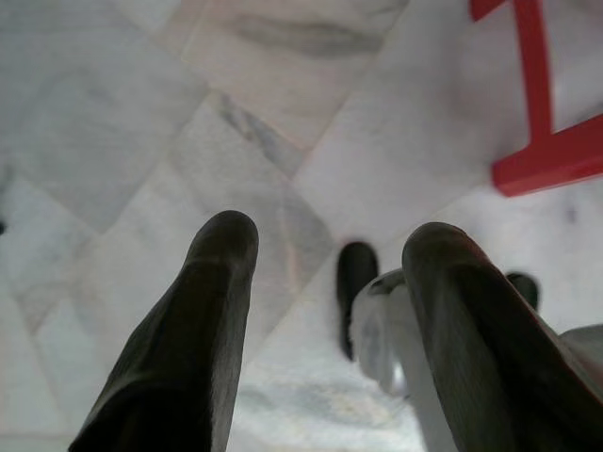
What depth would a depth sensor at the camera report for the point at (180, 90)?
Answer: around 0.647 meters
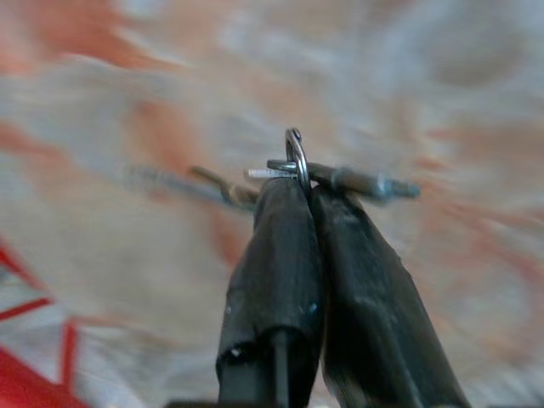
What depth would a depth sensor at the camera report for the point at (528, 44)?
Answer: around 0.191 meters
